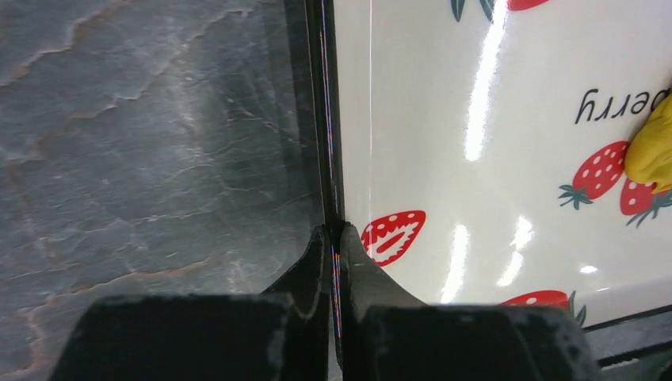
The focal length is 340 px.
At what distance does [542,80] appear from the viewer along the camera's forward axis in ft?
0.475

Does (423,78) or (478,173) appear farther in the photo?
(478,173)

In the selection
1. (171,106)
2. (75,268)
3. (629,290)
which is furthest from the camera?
(629,290)

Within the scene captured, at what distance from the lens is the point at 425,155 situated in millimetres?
149

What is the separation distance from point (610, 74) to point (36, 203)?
240 millimetres

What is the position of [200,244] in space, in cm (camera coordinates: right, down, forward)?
(-6.2, 2.3, 15.0)

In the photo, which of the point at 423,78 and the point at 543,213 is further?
the point at 543,213

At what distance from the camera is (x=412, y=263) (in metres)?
0.179

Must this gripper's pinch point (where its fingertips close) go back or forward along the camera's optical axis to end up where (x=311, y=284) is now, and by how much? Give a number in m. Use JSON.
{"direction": "back", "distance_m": 0.064}

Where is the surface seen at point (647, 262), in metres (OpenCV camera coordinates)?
(0.207, 0.048, 0.230)

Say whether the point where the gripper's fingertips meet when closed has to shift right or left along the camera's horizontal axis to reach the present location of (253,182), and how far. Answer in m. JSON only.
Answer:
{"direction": "left", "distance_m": 0.034}

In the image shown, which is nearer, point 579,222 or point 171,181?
point 171,181

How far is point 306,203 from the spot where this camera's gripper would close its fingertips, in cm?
1.9

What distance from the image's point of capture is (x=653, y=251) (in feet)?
0.741

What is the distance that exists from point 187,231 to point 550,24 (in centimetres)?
17.0

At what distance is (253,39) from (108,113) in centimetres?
5.6

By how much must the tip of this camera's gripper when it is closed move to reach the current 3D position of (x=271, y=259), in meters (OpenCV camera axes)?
(-0.031, 0.014, 0.014)

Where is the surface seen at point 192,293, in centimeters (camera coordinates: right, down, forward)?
(-7.1, 4.8, 16.2)

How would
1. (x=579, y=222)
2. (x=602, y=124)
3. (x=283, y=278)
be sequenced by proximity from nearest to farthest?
(x=283, y=278), (x=602, y=124), (x=579, y=222)

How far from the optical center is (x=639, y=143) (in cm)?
17.2

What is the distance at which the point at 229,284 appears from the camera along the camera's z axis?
0.165 meters

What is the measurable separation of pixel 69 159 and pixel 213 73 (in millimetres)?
60

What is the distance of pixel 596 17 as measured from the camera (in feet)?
0.448

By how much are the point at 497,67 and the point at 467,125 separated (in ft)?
0.082

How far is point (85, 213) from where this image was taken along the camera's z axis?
13.1 centimetres

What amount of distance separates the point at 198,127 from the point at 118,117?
1.02 inches

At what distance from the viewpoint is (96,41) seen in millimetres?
105
